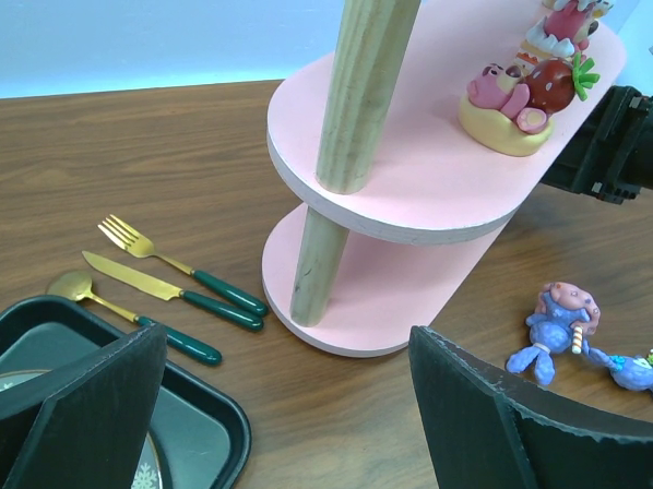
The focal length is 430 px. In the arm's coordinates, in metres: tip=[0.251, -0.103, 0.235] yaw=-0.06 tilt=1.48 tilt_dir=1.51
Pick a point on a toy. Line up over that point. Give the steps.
Toy: at (567, 308)
Going straight down, the gripper lands at: (271, 469)
Error right in the image ≈ 0.261 m
Error up in the image ≈ 0.129 m
Image right, in the arm's axes = (cos(yaw), sin(yaw)) = (cos(-0.06), sin(-0.06)) = (0.998, -0.060)
Image up, in the arm's axes = (-sin(yaw), cos(yaw)) = (0.060, 0.998)
Move = error right * image right + error up * image up = 0.261 * (0.998, -0.060) + 0.129 * (0.060, 0.998) = (0.268, 0.113) m
Goal = tip + move = (0.251, -0.103) + (0.268, 0.113) = (0.519, 0.010) m
Distance to move = sqrt(0.268^2 + 0.113^2) = 0.291 m
Lined up to begin with (within 0.02 m)? 0.291 >= 0.02, so no
